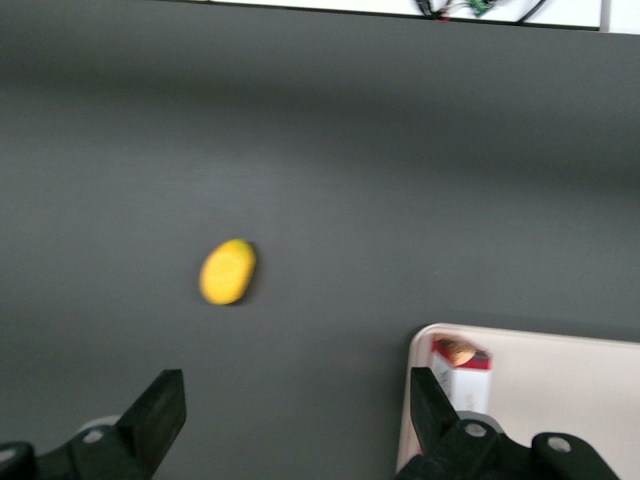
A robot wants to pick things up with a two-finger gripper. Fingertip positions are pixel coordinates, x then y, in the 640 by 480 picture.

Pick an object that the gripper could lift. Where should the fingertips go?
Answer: [[202, 262], [256, 277]]

